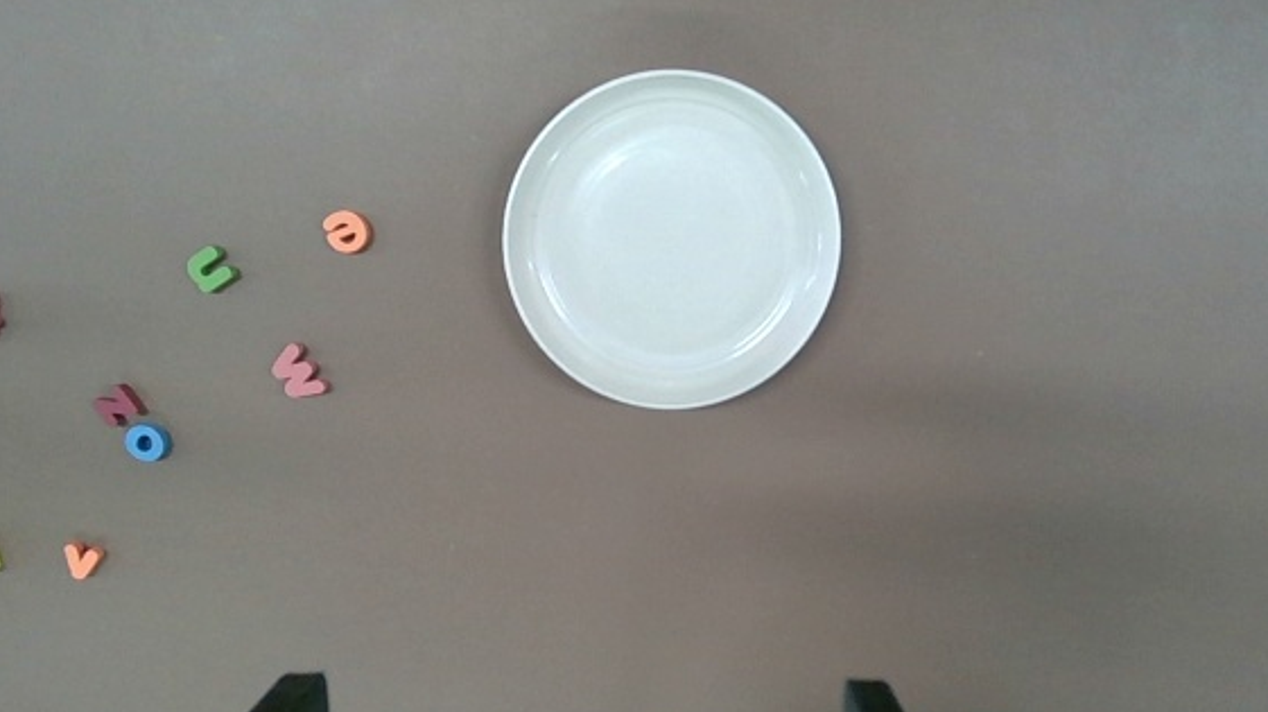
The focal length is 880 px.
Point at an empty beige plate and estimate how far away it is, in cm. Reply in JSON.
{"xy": [672, 240], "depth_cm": 53.4}
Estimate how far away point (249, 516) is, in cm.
58.8
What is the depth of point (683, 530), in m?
0.581
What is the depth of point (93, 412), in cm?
57.4
